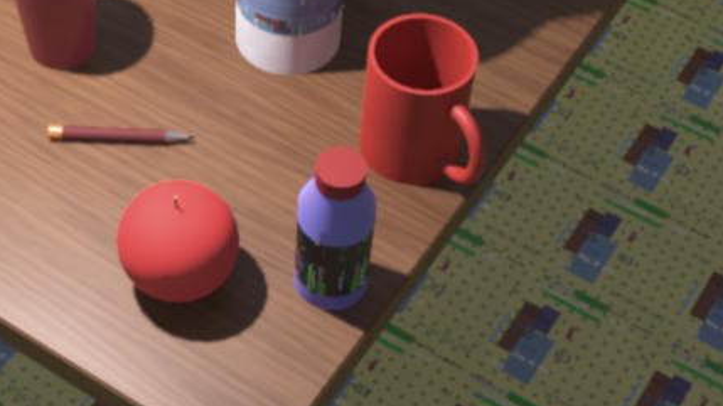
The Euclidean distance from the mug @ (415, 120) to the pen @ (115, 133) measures eight inches.
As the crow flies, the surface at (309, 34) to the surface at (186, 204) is eight inches.
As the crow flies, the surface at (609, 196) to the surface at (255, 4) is fifty-one inches.
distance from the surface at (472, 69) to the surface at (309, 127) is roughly five inches
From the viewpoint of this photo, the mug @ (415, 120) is thirty-six inches away.
